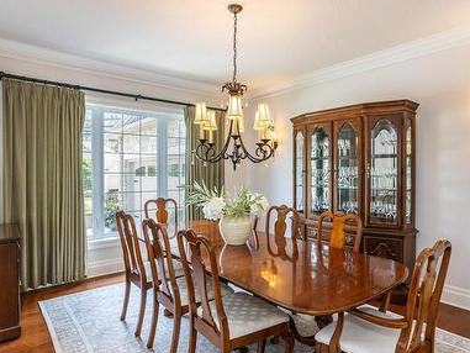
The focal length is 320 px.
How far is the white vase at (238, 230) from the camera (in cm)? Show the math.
Endpoints: (218, 227), (253, 227)
Actual size ≈ 27.4 cm
Size in the image = 253 - 218 = 35 px
Depth = focal length * actual size / size in the image = 320 * 27.4 / 35 = 250.5 cm
